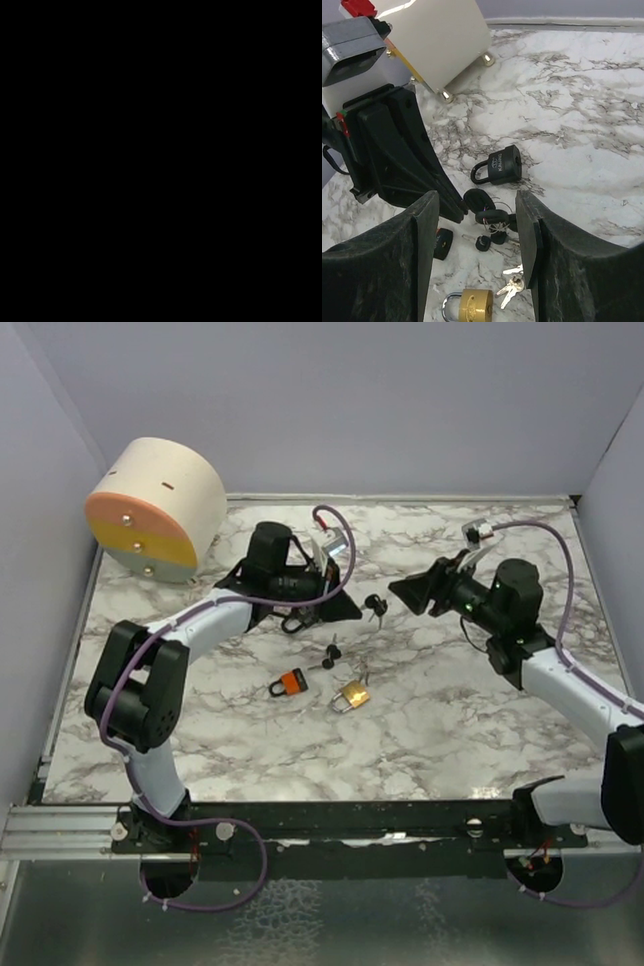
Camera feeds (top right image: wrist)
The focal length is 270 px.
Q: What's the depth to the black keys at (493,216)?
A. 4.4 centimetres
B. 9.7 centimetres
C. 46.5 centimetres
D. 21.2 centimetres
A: D
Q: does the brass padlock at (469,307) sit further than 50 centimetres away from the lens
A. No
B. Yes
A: A
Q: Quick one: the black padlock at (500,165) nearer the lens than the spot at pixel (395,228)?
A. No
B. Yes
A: A
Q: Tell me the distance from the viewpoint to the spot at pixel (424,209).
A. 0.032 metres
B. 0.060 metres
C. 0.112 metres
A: C
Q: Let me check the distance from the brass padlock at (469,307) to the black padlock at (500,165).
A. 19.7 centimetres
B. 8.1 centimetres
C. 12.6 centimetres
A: A
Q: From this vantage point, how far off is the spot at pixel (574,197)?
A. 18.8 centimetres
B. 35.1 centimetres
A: B
